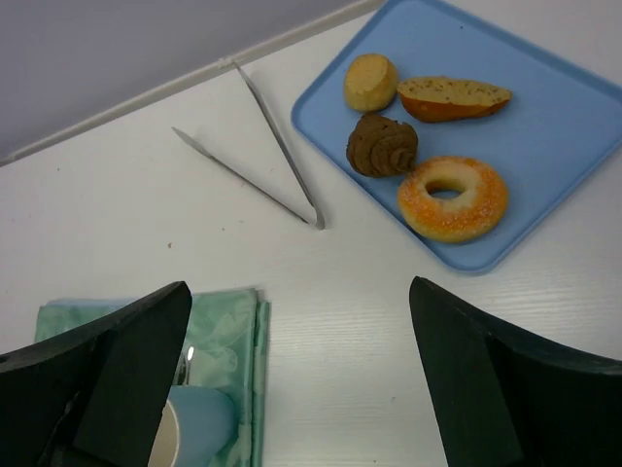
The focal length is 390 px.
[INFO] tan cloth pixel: no tan cloth in view
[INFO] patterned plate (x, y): no patterned plate in view
[INFO] camera-to-blue tray at (554, 117) distance (cm): 36
[INFO] the brown swirled pastry observed depth (cm): 35
[INFO] 3D dist point (429, 300) to the bread at (454, 97) (cm): 30
[INFO] the pale round bun camera depth (cm): 41
